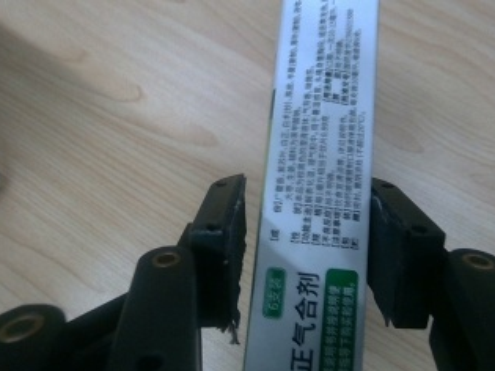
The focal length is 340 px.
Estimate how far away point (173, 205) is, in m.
0.18
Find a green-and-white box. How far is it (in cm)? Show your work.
Pixel: (310, 272)
Edge pixels: (267, 185), (370, 192)
Size in the image = sqrt((370 - 267)^2 + (192 - 185)^2) = 103 px
Real size ≈ 2.5 cm
Depth = focal length * real size / size in the image = 340 * 2.5 / 103 = 8.3 cm
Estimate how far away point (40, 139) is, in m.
0.18
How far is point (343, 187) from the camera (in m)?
0.08
